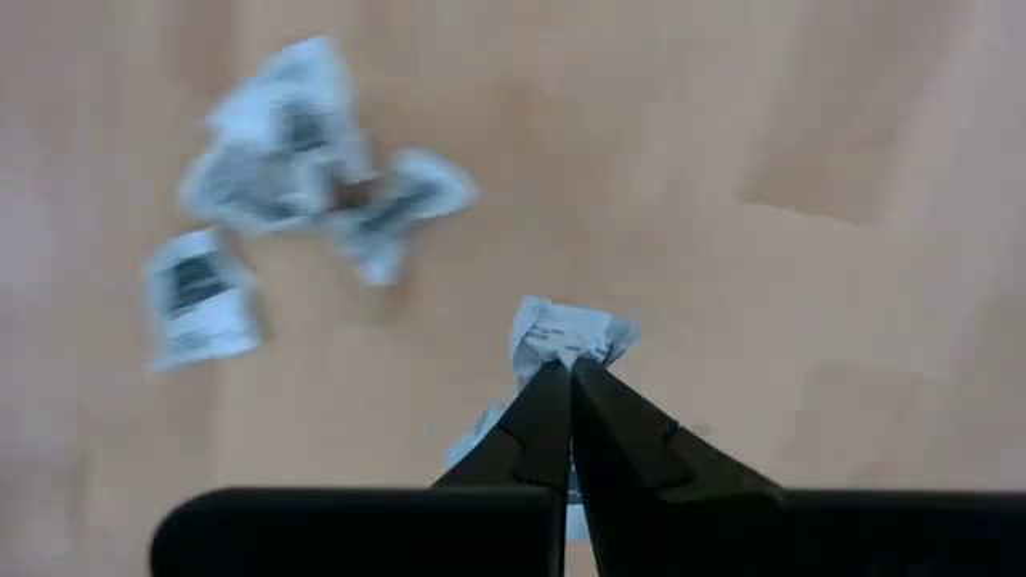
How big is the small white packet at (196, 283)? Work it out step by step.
Actual size ≈ 5.1 cm
Endpoints: (189, 233), (207, 358)
Apparent size = √((207 − 189)² + (358 − 233)²) = 126 px
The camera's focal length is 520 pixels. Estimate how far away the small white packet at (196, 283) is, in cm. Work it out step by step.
Distance from the camera = focal length × actual size / apparent size = 520 × 5.1 / 126 = 21.0 cm
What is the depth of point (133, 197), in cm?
19.6
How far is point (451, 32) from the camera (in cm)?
17.4
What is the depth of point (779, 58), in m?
0.169
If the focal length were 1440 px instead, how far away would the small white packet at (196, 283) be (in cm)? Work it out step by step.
Distance from the camera = focal length × actual size / apparent size = 1440 × 5.1 / 126 = 58.3 cm
